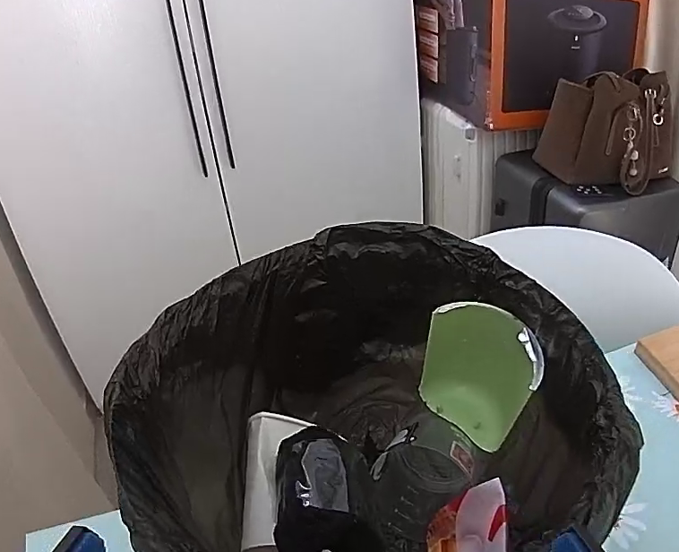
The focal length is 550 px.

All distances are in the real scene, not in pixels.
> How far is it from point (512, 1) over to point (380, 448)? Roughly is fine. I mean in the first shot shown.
~92 centimetres
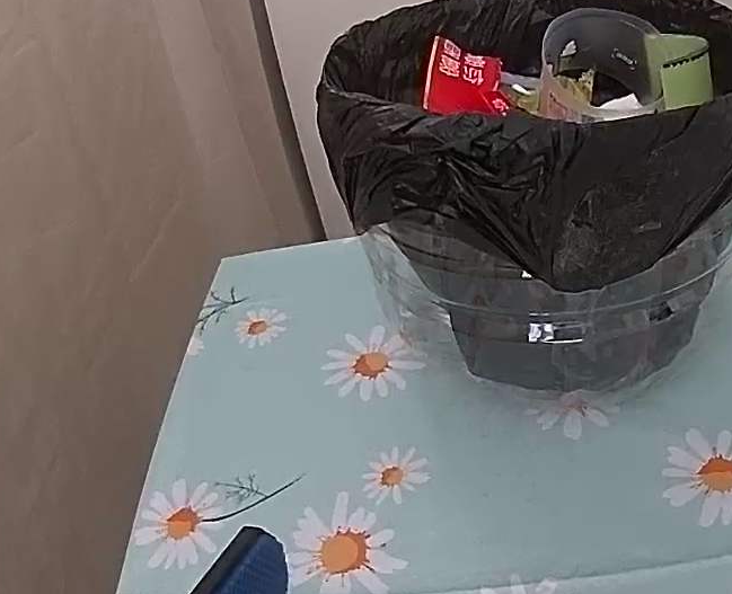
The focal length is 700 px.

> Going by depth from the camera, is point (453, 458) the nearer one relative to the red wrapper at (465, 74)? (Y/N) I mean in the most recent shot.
Y
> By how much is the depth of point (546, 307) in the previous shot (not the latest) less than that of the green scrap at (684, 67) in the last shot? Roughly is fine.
6 centimetres
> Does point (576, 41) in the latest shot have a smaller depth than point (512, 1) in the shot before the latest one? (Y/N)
Y
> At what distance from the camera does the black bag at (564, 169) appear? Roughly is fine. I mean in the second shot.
~25 centimetres
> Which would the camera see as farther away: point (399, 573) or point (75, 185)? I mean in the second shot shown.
point (75, 185)
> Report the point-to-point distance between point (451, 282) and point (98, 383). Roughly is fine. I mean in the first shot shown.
~133 centimetres
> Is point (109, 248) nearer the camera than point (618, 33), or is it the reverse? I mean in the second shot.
point (618, 33)
